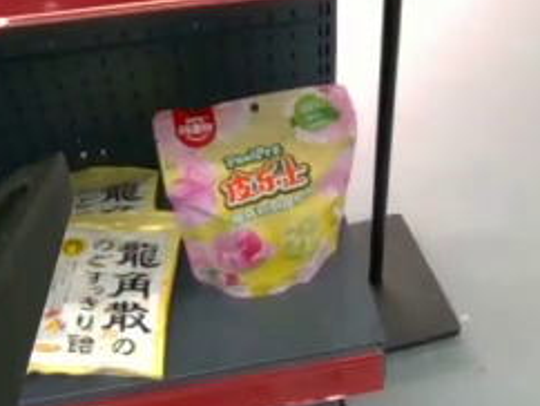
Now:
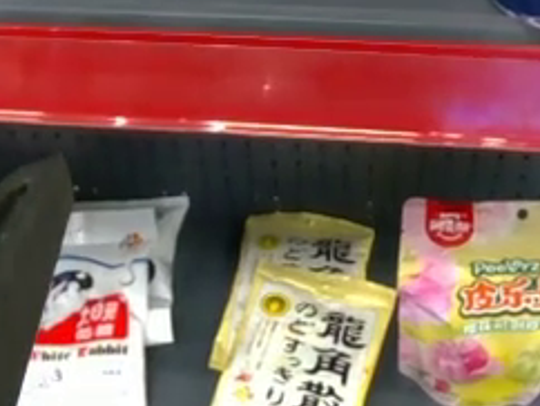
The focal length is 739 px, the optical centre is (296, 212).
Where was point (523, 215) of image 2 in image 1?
[255, 108]
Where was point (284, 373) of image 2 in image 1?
[90, 301]
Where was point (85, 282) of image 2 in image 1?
out of view
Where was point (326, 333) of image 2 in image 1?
[124, 260]
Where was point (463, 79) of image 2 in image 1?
out of view
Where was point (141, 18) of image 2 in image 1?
out of view
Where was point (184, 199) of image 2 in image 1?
out of view
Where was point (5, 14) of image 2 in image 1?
out of view
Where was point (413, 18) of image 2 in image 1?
out of view
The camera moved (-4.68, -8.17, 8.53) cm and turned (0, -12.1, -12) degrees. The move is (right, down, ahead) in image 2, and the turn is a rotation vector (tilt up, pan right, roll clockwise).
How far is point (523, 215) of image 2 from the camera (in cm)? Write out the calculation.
Same point in image 1: (255, 108)
Lens distortion: small
Without the rotation = (255, 108) rotated by (0, 12.1, 12) degrees = (434, 117)
Shift in y = 117 - 215 = -98 px
Pixels from centre = 117 - 212 = -95 px
Depth = (focal length * move down - pixels from centre * move ahead) / shift = (739 * (-8.17) - (-95) * 8.53) / (-98) = (-6037.63 - (-810.35)) / (-98) = -5227.28 / (-98) = 53.3 cm
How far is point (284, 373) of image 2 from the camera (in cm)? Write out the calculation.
Same point in image 1: (90, 301)
Lens distortion: small
Without the rotation = (90, 301) rotated by (0, 12.1, 12) degrees = (237, 271)
Shift in y = 271 - 373 = -102 px
Pixels from centre = 271 - 212 = 59 px
Depth = (focal length * move down - pixels from centre * move ahead) / shift = (739 * (-8.17) - 59 * 8.53) / (-102) = (-6037.63 - 503.27) / (-102) = -6540.9 / (-102) = 64.1 cm
